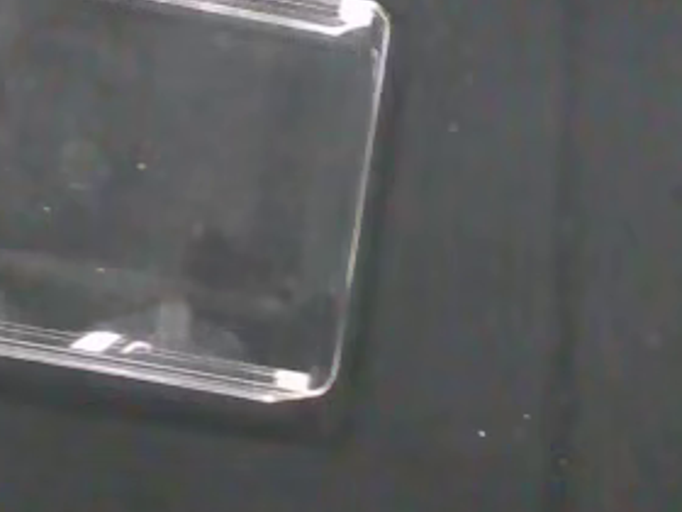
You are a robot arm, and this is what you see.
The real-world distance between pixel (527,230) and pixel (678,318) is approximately 3.9cm.
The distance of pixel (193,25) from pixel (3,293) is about 7.8cm.
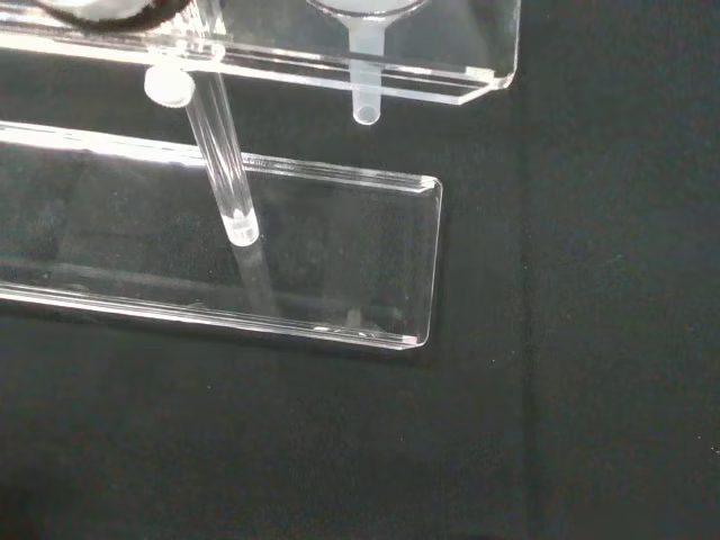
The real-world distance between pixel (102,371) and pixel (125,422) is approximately 2.8cm.
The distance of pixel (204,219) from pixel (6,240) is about 9.9cm.
